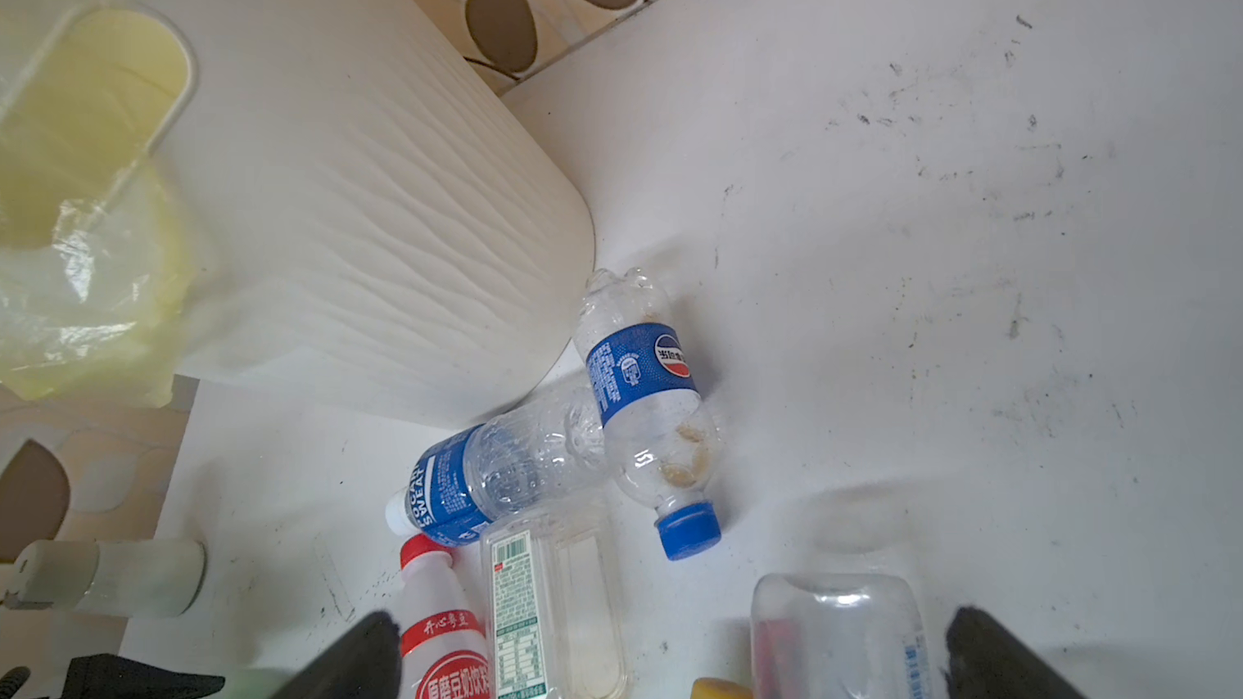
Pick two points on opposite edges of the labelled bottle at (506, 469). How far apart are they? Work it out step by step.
Physical span ≈ 5.3 cm
Endpoints: (485, 423), (525, 508)
Span in pixels = sqrt((525 - 485)^2 + (508 - 423)^2) = 94 px
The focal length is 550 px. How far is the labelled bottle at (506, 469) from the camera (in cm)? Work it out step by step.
Depth = focal length * physical span / span in pixels = 550 * 5.3 / 94 = 31.0 cm
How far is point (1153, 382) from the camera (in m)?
0.238
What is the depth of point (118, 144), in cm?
18.8
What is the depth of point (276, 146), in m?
0.220
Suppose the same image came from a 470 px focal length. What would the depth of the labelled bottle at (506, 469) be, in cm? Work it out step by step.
Depth = focal length * physical span / span in pixels = 470 * 5.3 / 94 = 26.5 cm
